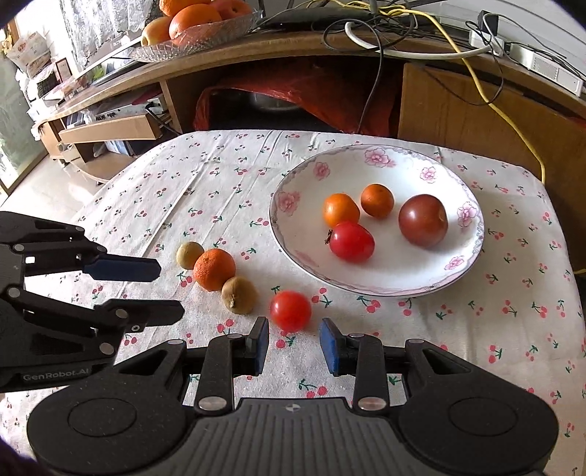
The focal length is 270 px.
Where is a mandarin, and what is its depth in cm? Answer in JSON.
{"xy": [214, 269], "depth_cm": 20.2}
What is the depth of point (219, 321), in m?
0.201
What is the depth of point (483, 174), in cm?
25.6
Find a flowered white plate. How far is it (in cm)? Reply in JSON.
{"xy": [465, 264], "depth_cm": 16.3}
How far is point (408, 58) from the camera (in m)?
0.227
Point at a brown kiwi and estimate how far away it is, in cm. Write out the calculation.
Position in the image: (239, 295)
Opposite edges: (224, 284), (254, 307)
Apparent size = sqrt((254 - 224)^2 + (307 - 284)^2) = 38 px
Physical size ≈ 2.8 cm
Depth = focal length * physical size / apparent size = 270 * 2.8 / 38 = 19.9 cm
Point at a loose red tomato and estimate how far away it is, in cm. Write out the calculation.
Position in the image: (291, 310)
Opposite edges: (269, 312), (312, 312)
Apparent size = 312 - 269 = 43 px
Physical size ≈ 2.9 cm
Depth = focal length * physical size / apparent size = 270 * 2.9 / 43 = 18.2 cm
